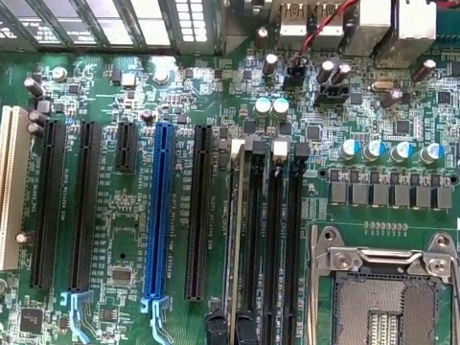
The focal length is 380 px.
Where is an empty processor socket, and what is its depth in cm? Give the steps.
Pixel: (385, 318)
Edge pixels: (333, 326), (434, 333)
Apparent span = sqrt((434 - 333)**2 + (333 - 326)**2) = 101 px
True span ~ 5.0 cm
Distance = focal length * true span / apparent span = 380 * 5.0 / 101 = 18.8 cm
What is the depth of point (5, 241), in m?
0.192
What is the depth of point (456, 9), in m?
0.186
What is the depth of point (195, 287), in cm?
19.0
